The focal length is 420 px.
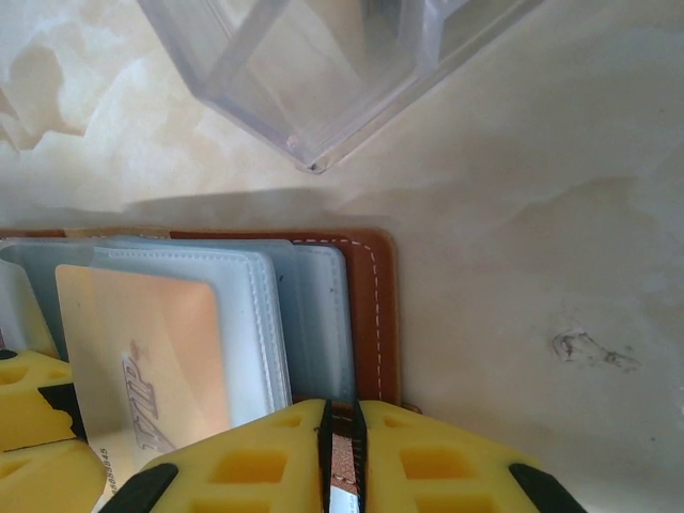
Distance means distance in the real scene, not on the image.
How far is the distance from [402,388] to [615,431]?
1.64 inches

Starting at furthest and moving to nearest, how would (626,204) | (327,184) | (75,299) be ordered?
(75,299), (327,184), (626,204)

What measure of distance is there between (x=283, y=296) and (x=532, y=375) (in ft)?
0.175

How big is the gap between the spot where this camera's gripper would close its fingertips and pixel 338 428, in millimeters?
4

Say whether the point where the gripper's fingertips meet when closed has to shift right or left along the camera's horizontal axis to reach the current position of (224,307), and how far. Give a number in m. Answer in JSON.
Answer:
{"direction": "left", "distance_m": 0.025}

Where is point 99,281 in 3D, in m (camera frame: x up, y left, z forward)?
(-0.005, 0.061, 0.105)

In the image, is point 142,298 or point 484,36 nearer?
point 484,36

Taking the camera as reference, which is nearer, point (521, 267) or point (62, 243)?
point (521, 267)

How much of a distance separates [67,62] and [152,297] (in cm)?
7.4

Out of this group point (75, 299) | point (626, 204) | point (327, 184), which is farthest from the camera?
point (75, 299)

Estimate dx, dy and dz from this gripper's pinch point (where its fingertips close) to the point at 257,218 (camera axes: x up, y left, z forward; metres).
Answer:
(0.046, 0.021, 0.008)

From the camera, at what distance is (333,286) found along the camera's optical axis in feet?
0.288

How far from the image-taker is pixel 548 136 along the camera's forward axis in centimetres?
7.1

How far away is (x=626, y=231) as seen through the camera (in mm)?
70

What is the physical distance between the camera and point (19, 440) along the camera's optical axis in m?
0.118

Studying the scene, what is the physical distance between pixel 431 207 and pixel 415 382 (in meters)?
0.039

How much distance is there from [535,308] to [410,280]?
0.97 inches

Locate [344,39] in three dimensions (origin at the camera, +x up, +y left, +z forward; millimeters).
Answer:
(43, 0, 82)

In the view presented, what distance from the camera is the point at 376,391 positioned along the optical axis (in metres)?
0.093

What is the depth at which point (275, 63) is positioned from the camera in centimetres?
8.9

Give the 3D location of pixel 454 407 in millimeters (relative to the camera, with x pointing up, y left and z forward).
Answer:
(-32, -24, 91)

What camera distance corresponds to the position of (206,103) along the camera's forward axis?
0.326 ft

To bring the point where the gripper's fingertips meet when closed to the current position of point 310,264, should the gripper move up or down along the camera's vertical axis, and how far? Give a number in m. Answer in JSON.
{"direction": "up", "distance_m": 0.035}

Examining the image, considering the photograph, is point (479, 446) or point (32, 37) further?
point (32, 37)

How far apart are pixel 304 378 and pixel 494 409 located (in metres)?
0.042

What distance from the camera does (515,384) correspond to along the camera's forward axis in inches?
3.31

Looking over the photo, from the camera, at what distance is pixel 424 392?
9.3cm
